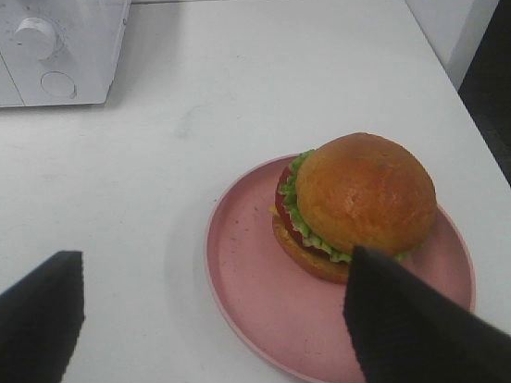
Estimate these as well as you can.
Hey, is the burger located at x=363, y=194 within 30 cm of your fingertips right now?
yes
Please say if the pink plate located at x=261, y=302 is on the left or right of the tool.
right
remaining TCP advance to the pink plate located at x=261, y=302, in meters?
0.205 m
